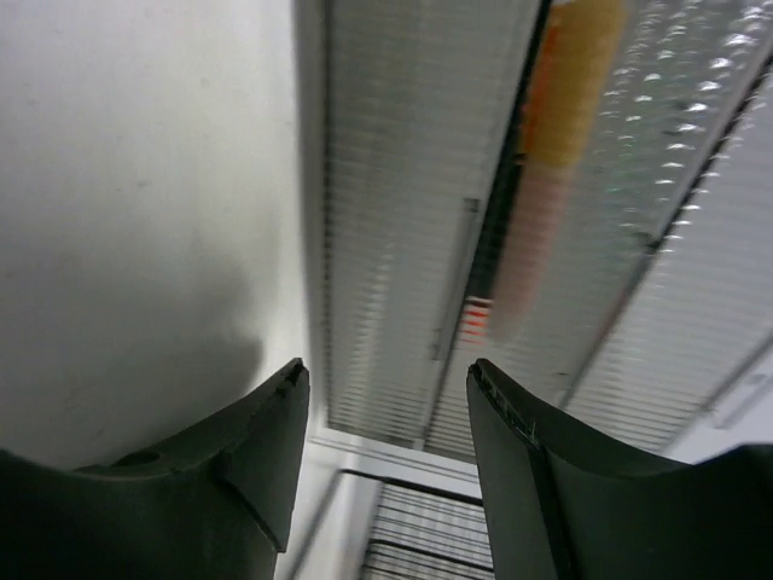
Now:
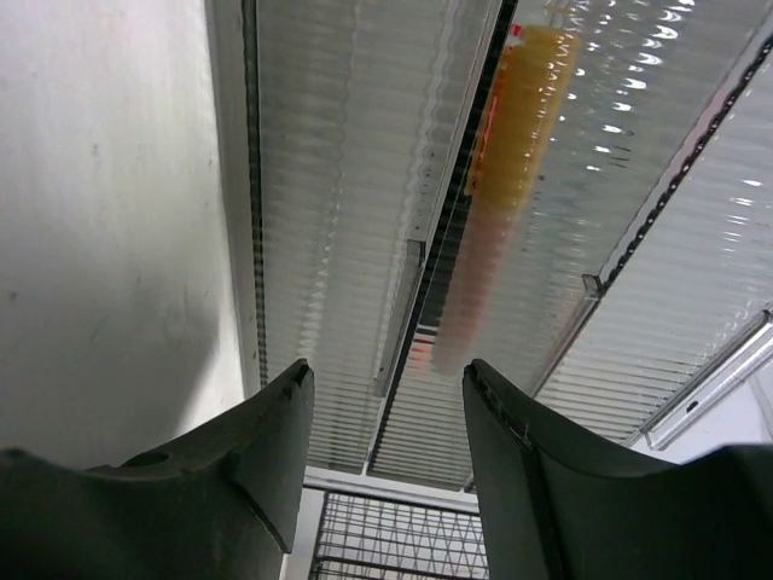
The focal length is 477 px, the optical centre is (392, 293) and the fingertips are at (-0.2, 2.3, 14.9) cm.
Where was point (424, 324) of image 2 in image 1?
[480, 289]
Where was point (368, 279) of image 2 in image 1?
[427, 237]
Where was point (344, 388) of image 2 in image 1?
[402, 355]
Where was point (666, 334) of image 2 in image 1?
[722, 300]
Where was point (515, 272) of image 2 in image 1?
[567, 231]
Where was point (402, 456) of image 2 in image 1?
[459, 431]
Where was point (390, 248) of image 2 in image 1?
[448, 208]
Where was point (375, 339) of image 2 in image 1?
[433, 303]
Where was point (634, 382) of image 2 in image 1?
[692, 353]
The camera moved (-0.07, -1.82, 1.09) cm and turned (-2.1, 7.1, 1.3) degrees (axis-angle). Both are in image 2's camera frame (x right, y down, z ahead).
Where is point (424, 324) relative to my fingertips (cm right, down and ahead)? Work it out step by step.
In image 1: (480, 289)
Lens distortion: small
With the camera's turn undone = (480, 289) rotated by (2.1, -7.1, -1.3) degrees = (420, 270)
Parallax in y = 270 - 324 = -54 px
Pixels from centre = 270 - 293 = -23 px
Depth = (focal length * move down - pixels from centre * move ahead) / parallax = (477 * (-1.82) - (-23) * 1.09) / (-54) = (-868.14 - (-25.07)) / (-54) = -843.07 / (-54) = 15.6 cm
Right of the camera = (x - centre x) * depth / focal length = (424 - 392) * 15.6 / 477 = 1.0 cm
Down from the camera = (y - centre y) * depth / focal length = (324 - 293) * 15.6 / 477 = 1.0 cm
From the fingertips = (right, down, depth) - fingertips = (1.0, 1.0, 15.6) - (-0.2, 2.3, 14.9) = (1.2, -1.3, 0.7) cm
Between the fingers? maybe
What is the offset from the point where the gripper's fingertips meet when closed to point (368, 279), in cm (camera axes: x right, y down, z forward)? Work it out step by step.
In image 1: (427, 237)
Lens distortion: small
With the camera's turn undone = (427, 237) rotated by (2.1, -7.1, -1.3) degrees = (366, 219)
Parallax in y = 219 - 279 = -60 px
Pixels from centre = 219 - 293 = -74 px
Depth = (focal length * move down - pixels from centre * move ahead) / parallax = (477 * (-1.82) - (-74) * 1.09) / (-60) = (-868.14 - (-80.66)) / (-60) = -787.48 / (-60) = 13.1 cm
Right of the camera = (x - centre x) * depth / focal length = (368 - 392) * 13.1 / 477 = -0.7 cm
Down from the camera = (y - centre y) * depth / focal length = (279 - 293) * 13.1 / 477 = -0.4 cm
From the fingertips = (right, down, depth) - fingertips = (-0.7, -0.4, 13.1) - (-0.2, 2.3, 14.9) = (-0.5, -2.7, -1.8) cm
Between the fingers? no
